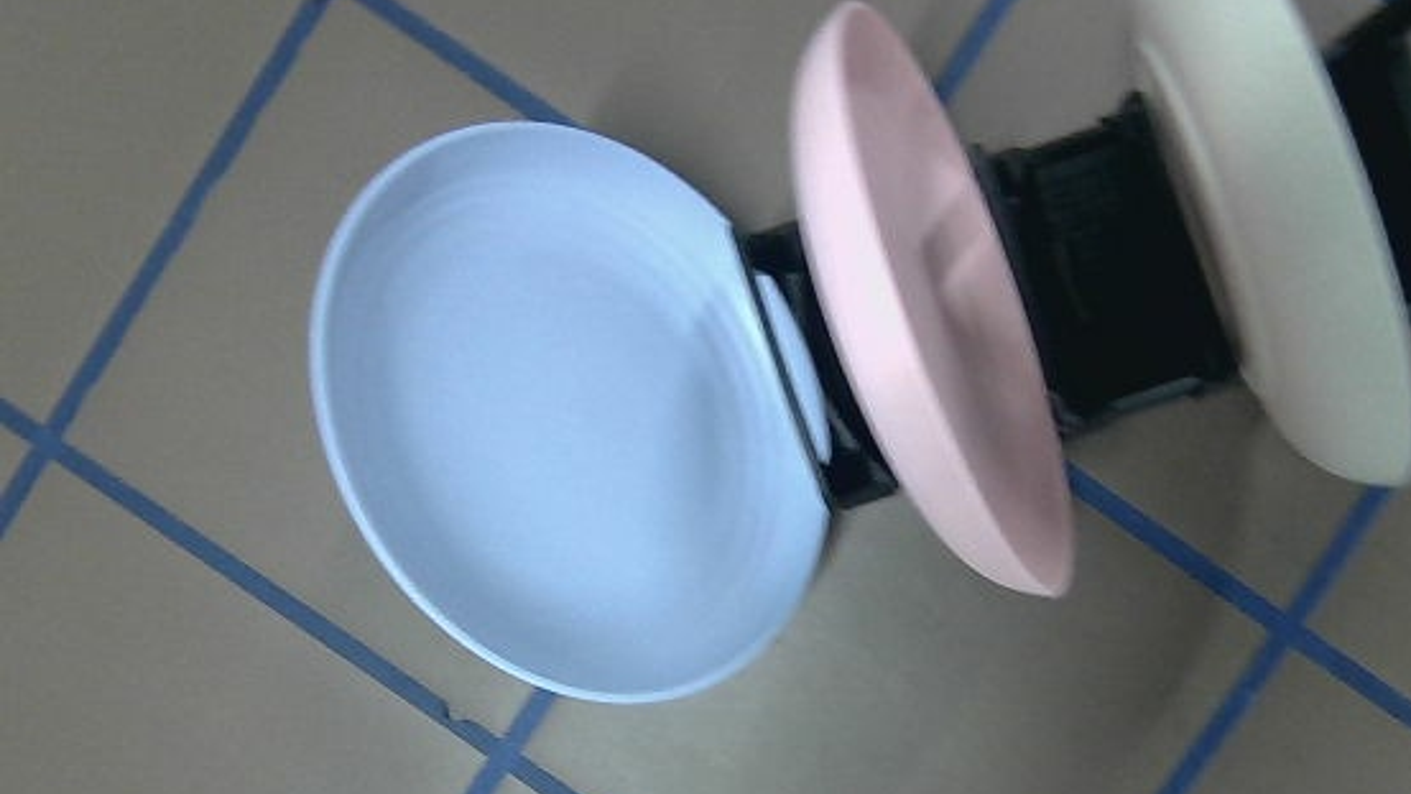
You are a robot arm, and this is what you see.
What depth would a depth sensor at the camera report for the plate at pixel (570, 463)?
Looks like 45.5 centimeters.
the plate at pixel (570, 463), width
Looks like 16.4 centimeters.
